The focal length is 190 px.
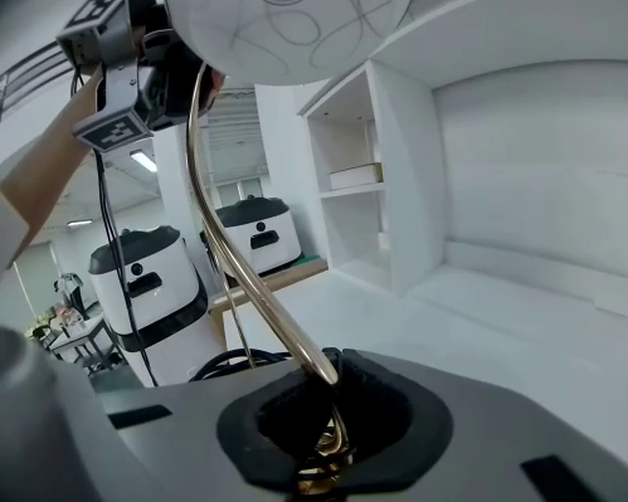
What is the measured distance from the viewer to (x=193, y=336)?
866 millimetres

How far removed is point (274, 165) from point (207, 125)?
6.217 ft

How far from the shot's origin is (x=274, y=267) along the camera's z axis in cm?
112.9

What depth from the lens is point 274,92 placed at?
1206 millimetres

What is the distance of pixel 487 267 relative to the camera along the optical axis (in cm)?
36.8

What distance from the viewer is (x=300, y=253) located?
1219 mm

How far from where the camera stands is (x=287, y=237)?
1.18m

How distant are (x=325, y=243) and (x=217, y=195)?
4.46 meters

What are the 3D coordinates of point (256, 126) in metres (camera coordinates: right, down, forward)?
(-1.065, -2.168, 3.009)

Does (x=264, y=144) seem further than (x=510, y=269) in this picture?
Yes

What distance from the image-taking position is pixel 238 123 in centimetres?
275.0

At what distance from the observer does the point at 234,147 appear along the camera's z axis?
3.78 meters

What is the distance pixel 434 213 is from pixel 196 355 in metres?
1.22

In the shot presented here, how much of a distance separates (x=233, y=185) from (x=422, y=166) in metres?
4.79

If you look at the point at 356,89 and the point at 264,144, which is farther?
the point at 264,144

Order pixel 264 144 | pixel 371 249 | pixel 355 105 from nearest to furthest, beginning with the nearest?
pixel 355 105 < pixel 371 249 < pixel 264 144

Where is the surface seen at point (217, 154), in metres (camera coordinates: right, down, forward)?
(-2.104, -2.045, 3.700)
